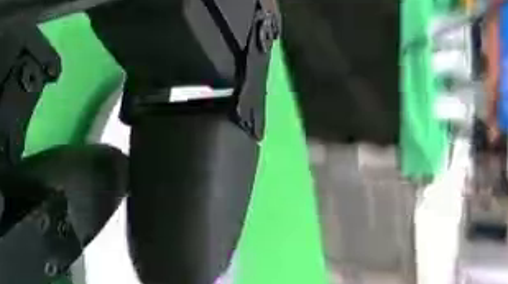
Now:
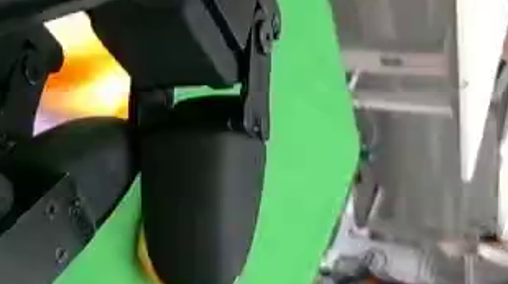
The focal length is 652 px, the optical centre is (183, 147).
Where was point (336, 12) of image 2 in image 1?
hidden
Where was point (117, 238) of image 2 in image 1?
out of view
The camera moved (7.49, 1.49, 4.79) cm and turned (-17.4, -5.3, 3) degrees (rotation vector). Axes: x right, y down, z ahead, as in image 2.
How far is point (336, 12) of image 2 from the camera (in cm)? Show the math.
Same point in image 1: hidden, so can't triangulate
Estimated depth ≈ 130.4 cm
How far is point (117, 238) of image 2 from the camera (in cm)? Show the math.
Same point in image 1: out of view, so can't triangulate
Estimated depth ≈ 42.3 cm
